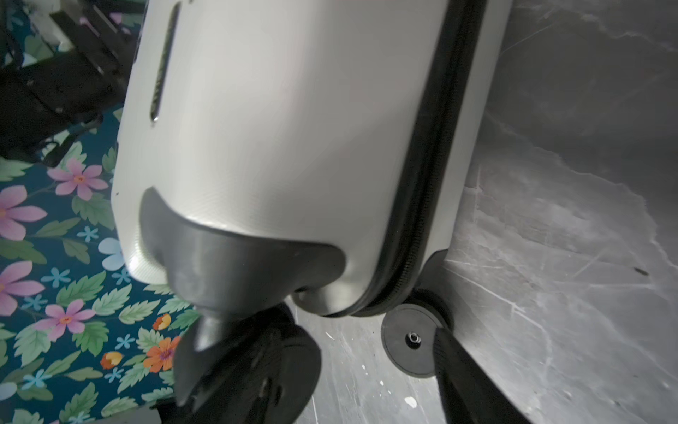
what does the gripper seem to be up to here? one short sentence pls it seems to be working around the wheels of a piece of luggage.
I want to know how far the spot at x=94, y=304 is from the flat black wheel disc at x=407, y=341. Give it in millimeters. 658
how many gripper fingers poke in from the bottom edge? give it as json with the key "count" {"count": 2}
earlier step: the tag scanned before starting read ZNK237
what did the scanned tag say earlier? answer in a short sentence the tag read ZNK237.
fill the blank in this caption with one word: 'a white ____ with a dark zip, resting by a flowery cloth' suitcase
